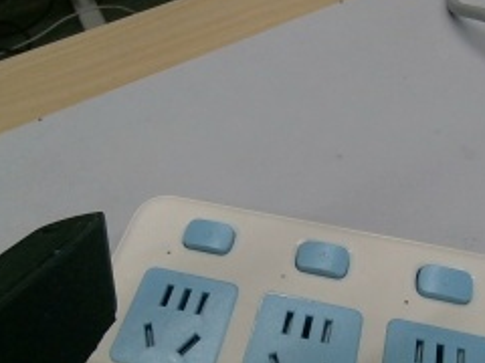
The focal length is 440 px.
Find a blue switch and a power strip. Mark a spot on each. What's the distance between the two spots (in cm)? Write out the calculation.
Blue switch: at (445, 283), depth ≈ 14.7 cm
Power strip: at (362, 341), depth ≈ 14.0 cm
Difference across the image ≈ 3.4 cm
Depth difference = 14.7 − 14.0 = 0.7 cm
Total distance = √(difference across the image² + depth difference²) = √(3.4² + 0.7²) = 3.5 cm
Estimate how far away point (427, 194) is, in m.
0.207
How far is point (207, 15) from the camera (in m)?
0.320
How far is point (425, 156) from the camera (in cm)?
22.0
